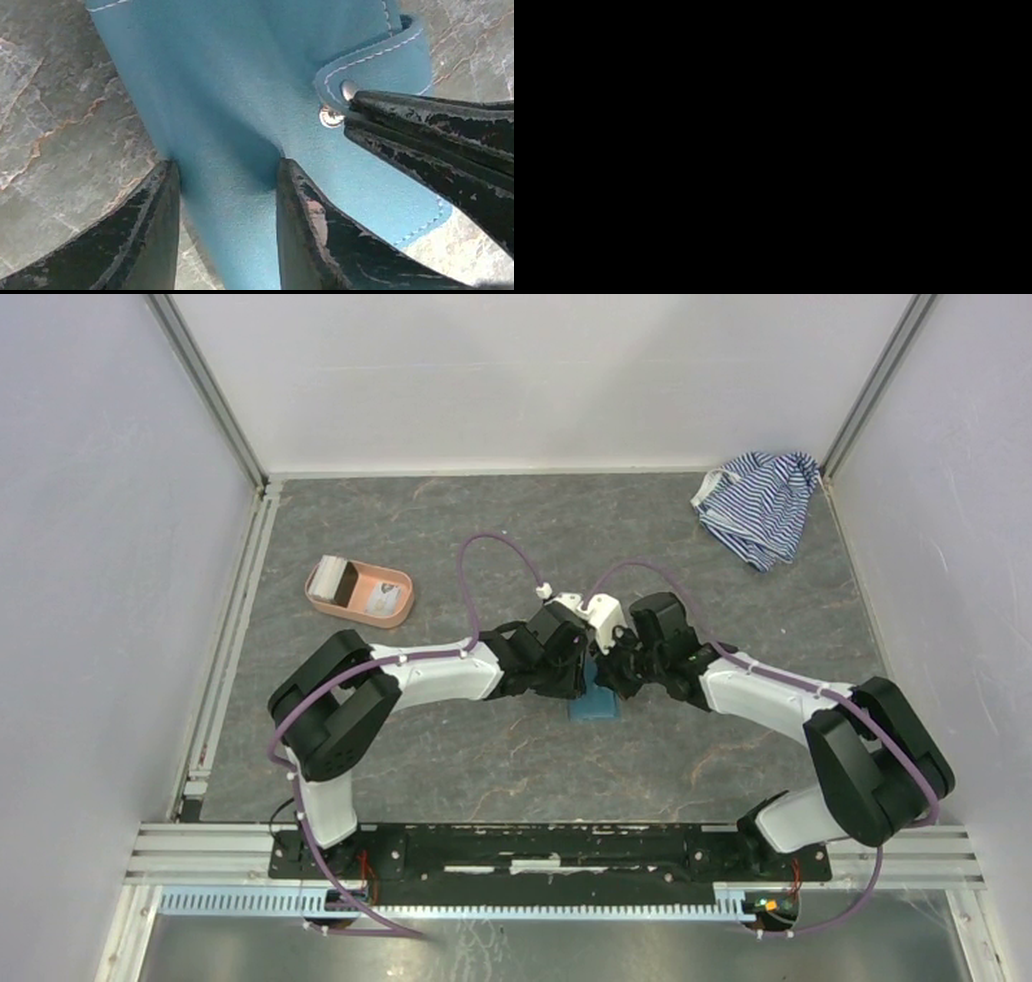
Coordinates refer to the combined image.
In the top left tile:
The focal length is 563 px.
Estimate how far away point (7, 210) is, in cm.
14.8
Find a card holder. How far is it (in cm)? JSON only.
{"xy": [247, 38], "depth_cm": 13.4}
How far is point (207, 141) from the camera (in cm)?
14.0
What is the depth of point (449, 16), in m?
0.18
